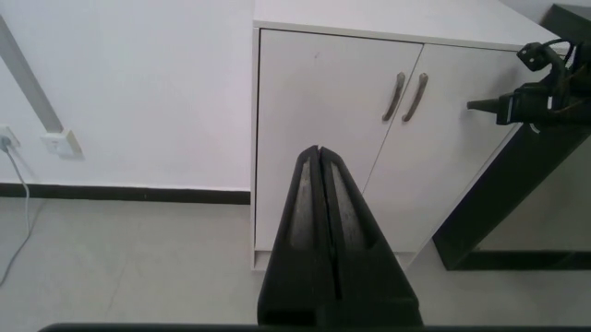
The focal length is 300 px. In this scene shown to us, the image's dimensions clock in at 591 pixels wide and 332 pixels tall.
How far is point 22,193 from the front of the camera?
1.037 metres

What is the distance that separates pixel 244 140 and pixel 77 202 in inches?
25.90

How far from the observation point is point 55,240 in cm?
96.0

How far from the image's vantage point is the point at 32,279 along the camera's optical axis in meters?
0.876

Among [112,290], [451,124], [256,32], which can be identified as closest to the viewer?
[256,32]

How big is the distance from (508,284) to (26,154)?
1628 mm

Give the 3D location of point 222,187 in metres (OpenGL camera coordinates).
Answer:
(-0.254, -0.070, -1.068)

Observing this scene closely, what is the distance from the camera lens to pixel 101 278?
89.3 centimetres

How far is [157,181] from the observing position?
102.9 cm

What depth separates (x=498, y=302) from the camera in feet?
3.252

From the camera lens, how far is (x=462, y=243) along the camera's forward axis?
0.950 metres

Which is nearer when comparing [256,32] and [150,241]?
[256,32]

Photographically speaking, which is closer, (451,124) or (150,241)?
(451,124)

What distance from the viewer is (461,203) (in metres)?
0.957

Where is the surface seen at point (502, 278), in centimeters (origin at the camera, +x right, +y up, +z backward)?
(73.1, -38.8, -105.1)

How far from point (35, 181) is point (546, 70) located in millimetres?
1387

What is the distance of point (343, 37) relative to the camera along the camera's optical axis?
1.407 ft

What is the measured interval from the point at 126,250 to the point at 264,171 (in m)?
0.646

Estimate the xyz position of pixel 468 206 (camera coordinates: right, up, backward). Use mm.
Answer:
(537, -118, -927)

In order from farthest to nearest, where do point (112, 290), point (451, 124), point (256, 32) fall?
point (112, 290)
point (451, 124)
point (256, 32)

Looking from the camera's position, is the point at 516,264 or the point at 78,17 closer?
the point at 78,17

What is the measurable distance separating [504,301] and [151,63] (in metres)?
1.285

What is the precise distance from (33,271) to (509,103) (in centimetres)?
123.9
